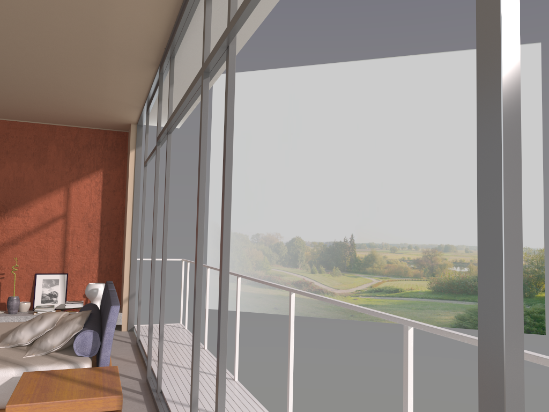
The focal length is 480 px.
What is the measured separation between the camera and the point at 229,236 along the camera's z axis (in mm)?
2292

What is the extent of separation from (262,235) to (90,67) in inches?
782

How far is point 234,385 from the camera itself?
14.4 feet

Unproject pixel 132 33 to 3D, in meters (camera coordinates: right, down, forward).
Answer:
(-1.22, -1.48, 4.08)

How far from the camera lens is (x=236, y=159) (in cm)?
2533

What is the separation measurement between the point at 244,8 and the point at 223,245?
1059 mm

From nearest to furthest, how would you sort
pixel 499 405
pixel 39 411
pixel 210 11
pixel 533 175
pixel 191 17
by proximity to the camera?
pixel 499 405 < pixel 39 411 < pixel 210 11 < pixel 191 17 < pixel 533 175

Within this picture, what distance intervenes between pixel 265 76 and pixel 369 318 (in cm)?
1342

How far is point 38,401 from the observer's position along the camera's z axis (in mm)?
2458

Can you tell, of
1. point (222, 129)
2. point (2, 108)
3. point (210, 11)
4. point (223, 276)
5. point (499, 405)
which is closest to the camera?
point (499, 405)

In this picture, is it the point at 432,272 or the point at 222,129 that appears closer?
the point at 432,272

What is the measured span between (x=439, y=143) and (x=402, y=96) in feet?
9.48

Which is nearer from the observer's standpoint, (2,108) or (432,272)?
(2,108)

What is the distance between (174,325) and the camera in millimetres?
7256

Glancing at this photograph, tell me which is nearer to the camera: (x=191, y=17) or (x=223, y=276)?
(x=223, y=276)

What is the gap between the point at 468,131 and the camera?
21.7 metres

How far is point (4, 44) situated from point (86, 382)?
3285mm

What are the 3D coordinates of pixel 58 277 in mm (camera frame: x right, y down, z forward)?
(-3350, 1108, 7362)

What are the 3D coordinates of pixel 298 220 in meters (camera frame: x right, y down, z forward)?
(1.20, 0.72, 23.98)

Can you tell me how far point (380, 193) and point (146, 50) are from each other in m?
19.4

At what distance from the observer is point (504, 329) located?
658 millimetres

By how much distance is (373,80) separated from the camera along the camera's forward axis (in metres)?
23.3

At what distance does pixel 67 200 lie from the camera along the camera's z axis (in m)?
7.49
